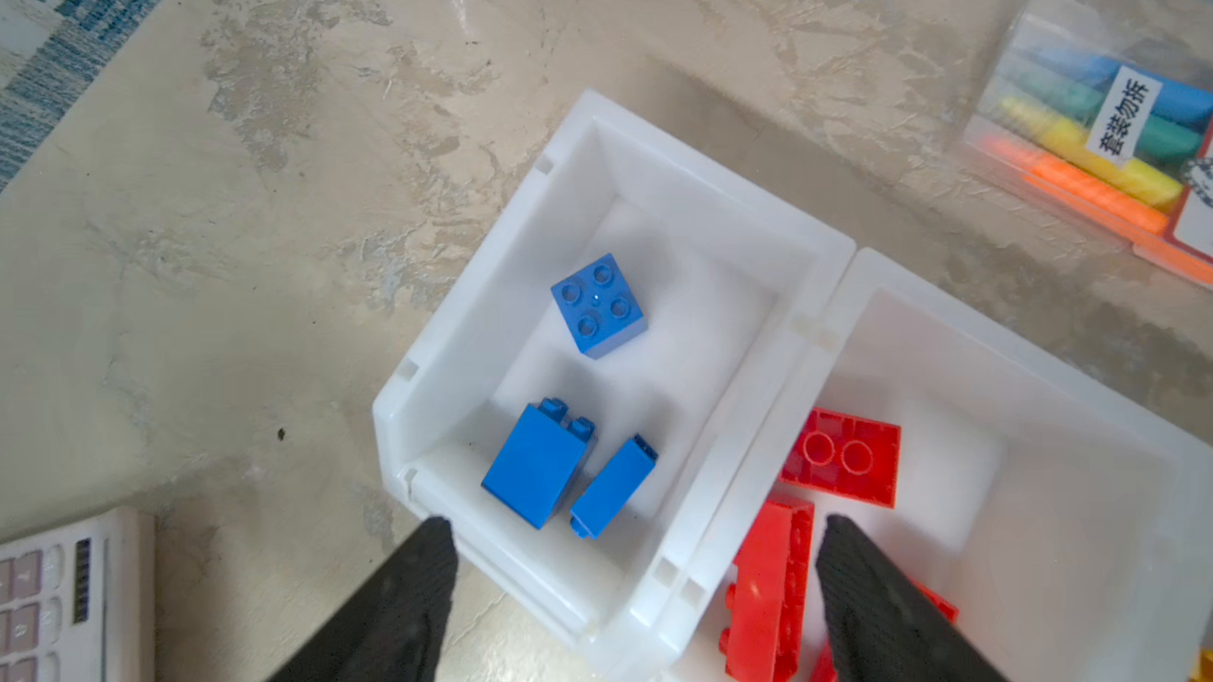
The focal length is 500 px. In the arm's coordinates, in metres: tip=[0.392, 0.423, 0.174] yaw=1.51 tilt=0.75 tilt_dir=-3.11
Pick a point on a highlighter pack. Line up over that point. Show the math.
Highlighter pack: pixel (1136, 165)
Spot straight below the gripper: (660, 475)
Offset right in the picture: about 0.232 m
Offset up in the picture: about 0.131 m
Picture right, in the arm's axes = (cos(yaw), sin(yaw)) = (cos(1.51), sin(1.51)) = (0.061, 0.998)
Picture up, in the arm's axes = (-sin(yaw), cos(yaw)) = (-0.998, 0.061)
Move = offset right * picture right + offset up * picture up = 0.232 * (0.061, 0.998) + 0.131 * (-0.998, 0.061) = (-0.117, 0.240) m
Goal = tip + move = (0.392, 0.423) + (-0.117, 0.240) = (0.275, 0.663) m
Distance to move = sqrt((-0.117)^2 + 0.240^2) = 0.267 m
Lined up to begin with (within 0.02 m)? 0.267 >= 0.02, so no
